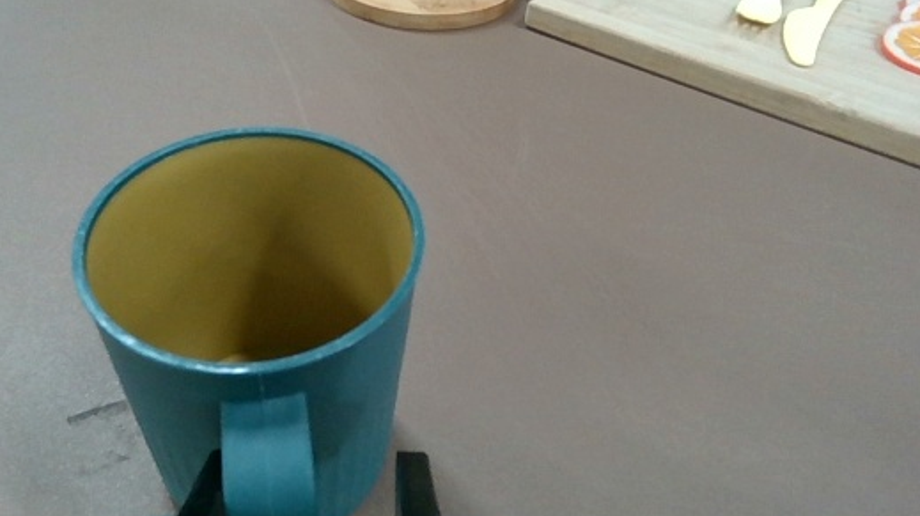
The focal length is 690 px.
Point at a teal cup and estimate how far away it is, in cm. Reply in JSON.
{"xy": [250, 258], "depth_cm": 21.6}
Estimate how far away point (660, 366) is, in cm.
25.8
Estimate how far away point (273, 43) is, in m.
0.43
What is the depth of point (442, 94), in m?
0.39
